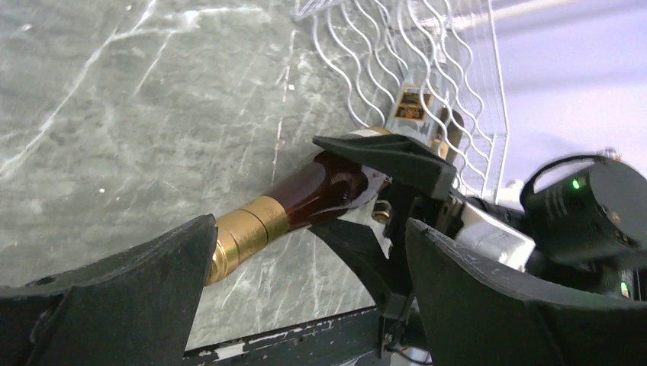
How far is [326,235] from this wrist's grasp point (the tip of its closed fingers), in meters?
0.121

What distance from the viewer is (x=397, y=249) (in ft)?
0.845

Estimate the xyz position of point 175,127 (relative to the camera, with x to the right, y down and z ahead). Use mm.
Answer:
(-113, -44, 252)

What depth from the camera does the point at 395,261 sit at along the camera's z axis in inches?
9.99

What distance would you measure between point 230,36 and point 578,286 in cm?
34.2

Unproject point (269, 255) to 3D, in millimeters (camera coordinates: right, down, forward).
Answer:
(-53, 71, 333)

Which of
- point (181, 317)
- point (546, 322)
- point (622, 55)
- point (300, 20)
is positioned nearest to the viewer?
point (546, 322)

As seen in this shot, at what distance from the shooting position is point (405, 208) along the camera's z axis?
25.8cm

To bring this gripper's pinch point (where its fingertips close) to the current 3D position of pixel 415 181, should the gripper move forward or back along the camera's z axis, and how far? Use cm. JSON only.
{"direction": "forward", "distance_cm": 6.4}

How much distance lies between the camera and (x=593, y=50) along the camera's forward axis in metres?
0.734

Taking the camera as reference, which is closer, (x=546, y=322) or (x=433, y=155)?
(x=546, y=322)

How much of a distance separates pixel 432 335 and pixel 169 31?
26.4 cm

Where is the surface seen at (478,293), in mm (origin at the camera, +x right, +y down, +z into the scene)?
(38, 26, 79)

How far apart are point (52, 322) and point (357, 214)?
41.5cm

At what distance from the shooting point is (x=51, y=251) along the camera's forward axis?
193 millimetres

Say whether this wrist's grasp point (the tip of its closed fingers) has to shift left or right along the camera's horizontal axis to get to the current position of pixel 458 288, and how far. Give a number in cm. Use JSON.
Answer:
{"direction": "right", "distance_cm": 4.3}

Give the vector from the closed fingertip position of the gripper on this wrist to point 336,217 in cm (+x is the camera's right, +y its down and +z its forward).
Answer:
(1.7, 0.9, 11.5)

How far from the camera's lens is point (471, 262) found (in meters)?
0.092

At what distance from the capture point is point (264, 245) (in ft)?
0.640

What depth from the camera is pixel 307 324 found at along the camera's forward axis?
1.257 ft

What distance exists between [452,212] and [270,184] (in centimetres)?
18.4

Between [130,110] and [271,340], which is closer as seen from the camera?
[130,110]

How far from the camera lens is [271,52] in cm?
32.9

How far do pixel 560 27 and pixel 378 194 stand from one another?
789 millimetres

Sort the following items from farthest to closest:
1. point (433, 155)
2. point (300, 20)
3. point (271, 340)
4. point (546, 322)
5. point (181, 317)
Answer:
1. point (300, 20)
2. point (271, 340)
3. point (433, 155)
4. point (181, 317)
5. point (546, 322)

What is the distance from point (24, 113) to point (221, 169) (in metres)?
0.133

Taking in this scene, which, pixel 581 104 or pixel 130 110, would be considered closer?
pixel 130 110
